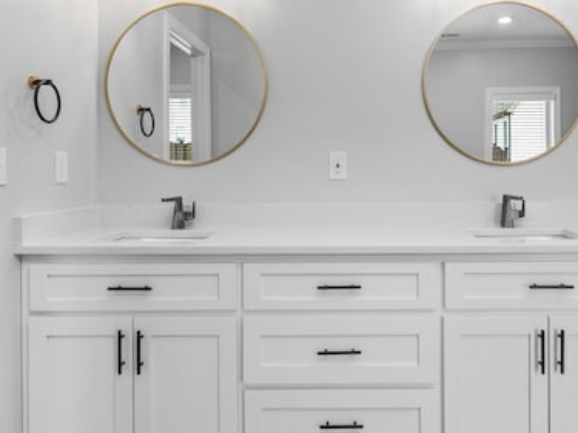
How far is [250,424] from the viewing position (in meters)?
2.10

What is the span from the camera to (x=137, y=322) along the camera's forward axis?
82.5 inches

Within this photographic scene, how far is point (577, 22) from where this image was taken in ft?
8.00

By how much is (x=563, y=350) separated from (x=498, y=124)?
101 cm

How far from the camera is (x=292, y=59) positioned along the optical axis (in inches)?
102

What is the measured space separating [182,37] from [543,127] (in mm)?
1626

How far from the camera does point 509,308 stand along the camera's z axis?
6.52ft

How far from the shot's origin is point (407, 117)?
2.56m

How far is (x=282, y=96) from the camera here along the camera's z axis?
261 cm

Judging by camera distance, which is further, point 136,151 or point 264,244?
point 136,151

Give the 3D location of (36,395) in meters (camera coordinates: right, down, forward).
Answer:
(-0.85, 0.60, 2.14)

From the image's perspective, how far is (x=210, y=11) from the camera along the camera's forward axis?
2.59 meters

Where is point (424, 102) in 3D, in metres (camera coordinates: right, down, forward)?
(0.59, -0.50, 2.53)

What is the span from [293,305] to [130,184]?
1.07 m

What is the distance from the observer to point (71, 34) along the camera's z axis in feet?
8.00

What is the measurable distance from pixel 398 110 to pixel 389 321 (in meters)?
0.99

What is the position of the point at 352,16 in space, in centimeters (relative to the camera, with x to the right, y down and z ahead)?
(28, -88, 254)

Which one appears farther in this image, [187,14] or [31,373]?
[187,14]

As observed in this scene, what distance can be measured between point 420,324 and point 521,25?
1.39 meters

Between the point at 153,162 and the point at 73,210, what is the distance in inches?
16.1

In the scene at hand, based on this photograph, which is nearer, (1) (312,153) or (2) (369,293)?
(2) (369,293)
